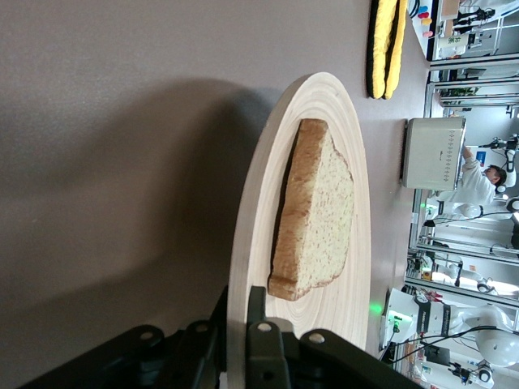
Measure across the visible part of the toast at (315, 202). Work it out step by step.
True size ≈ 11.4 cm
Edge pixels: (303, 295), (327, 124)
Size in the image = sqrt((327 - 303)^2 + (295 - 124)^2) = 173 px
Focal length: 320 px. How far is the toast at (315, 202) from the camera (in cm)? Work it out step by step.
Distance from the camera = focal length * true size / size in the image = 320 * 11.4 / 173 = 21.1 cm
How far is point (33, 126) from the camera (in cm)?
12.3
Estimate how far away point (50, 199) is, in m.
0.130
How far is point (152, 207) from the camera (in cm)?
17.4
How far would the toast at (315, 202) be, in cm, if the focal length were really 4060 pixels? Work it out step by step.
Distance from the camera = focal length * true size / size in the image = 4060 * 11.4 / 173 = 267.5 cm
